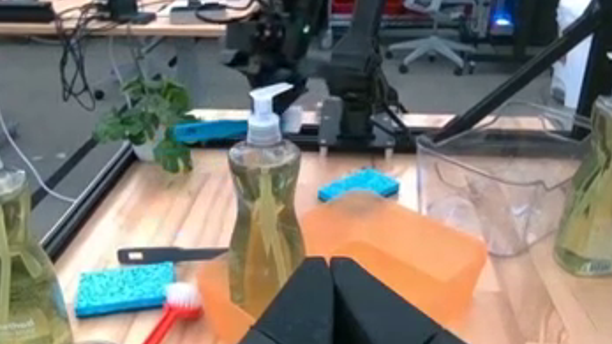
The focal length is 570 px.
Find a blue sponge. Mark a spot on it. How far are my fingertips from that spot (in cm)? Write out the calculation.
Where the fingertips would meet: at (332, 288), depth ~ 11.0 cm
Blue sponge: at (127, 288), depth ~ 61.9 cm
Forward = object depth - fingertip depth = 61.9 - 11.0 = 50.9 cm
Right of the fingertips ~ -17.5 cm
Down from the fingertips ~ 8.9 cm
Total distance = sqrt(forward**2 + right**2 + down**2) = sqrt(50.9**2 + (-17.5)**2 + 8.9**2) = 54.6 cm
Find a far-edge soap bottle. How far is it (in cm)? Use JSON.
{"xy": [602, 207], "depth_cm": 62.3}
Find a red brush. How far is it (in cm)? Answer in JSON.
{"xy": [182, 297], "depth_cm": 57.8}
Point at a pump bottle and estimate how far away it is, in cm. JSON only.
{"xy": [22, 309], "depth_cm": 48.4}
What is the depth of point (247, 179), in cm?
46.6
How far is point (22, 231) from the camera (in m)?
0.47
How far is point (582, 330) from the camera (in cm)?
57.2
